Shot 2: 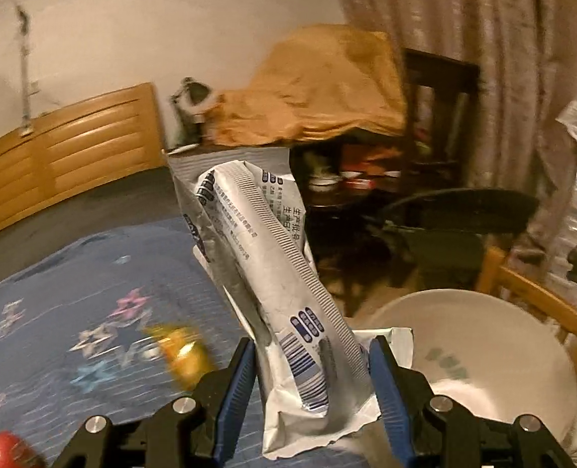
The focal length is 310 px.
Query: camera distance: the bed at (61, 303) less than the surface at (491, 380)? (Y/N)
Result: N
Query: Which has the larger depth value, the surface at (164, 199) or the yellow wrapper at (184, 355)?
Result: It's the surface at (164, 199).
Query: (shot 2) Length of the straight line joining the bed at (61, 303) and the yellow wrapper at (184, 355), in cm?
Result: Around 39 centimetres.
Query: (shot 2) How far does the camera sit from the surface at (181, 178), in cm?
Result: Its depth is about 12 centimetres.
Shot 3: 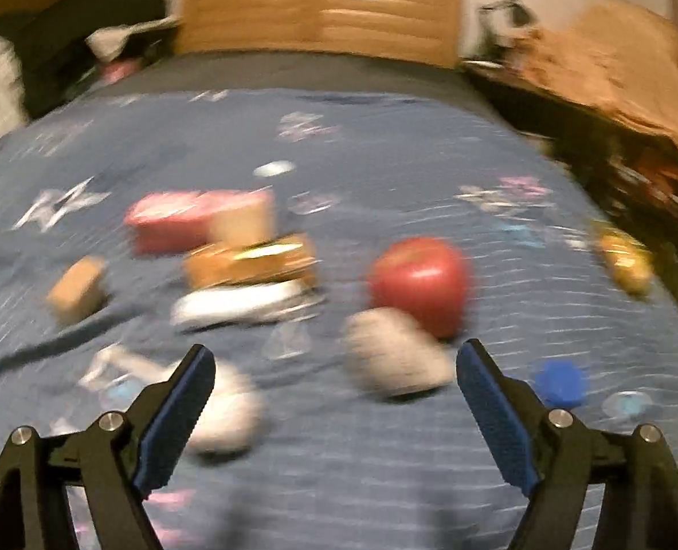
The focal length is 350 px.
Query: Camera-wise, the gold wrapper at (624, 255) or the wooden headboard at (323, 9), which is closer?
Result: The gold wrapper sits closer.
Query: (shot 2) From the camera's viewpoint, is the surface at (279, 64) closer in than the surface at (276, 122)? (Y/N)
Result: N
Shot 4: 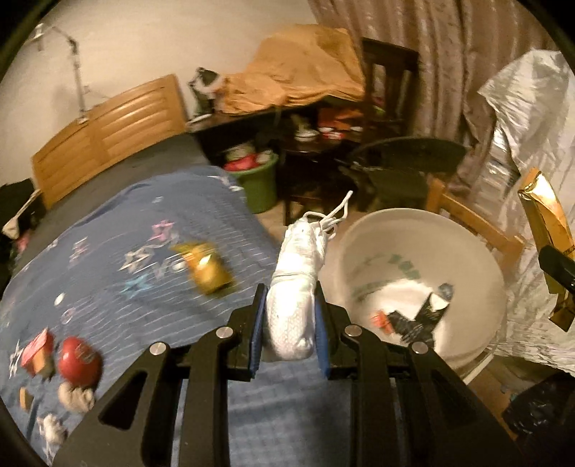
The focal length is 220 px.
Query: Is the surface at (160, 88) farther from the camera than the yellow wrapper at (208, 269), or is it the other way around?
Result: The surface at (160, 88).
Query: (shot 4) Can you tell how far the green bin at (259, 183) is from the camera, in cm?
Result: It's 122 centimetres away.
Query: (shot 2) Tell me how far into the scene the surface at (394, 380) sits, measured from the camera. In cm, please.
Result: Estimated at 8 centimetres.
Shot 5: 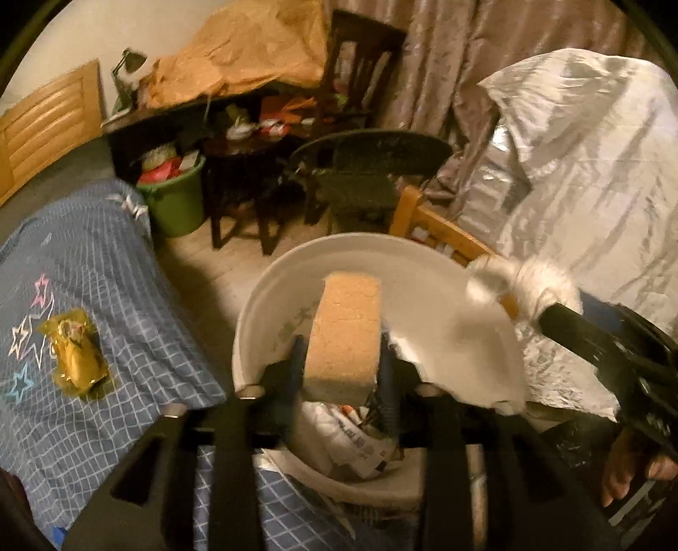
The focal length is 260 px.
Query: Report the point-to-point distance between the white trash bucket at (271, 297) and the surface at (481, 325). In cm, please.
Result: Around 21 centimetres.
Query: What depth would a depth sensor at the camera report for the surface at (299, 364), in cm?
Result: Depth: 9 centimetres.
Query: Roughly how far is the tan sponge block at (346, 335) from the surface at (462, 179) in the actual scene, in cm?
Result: approx 94 centimetres
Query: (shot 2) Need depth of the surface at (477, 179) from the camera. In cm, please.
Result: About 107 centimetres from the camera.
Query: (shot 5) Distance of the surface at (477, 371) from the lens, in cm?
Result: 23 centimetres.
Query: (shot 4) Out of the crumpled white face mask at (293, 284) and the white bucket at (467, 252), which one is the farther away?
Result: The white bucket lies farther out.
